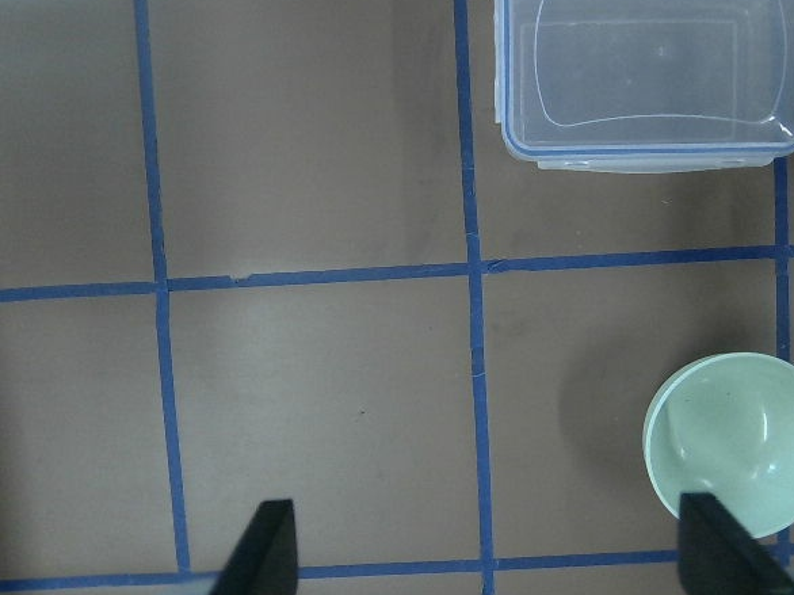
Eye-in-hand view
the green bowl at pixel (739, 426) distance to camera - 489 millimeters
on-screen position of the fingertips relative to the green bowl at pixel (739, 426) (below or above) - Below
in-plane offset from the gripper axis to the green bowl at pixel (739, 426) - 221 millimeters right, 86 millimeters down
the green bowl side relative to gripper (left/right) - Right
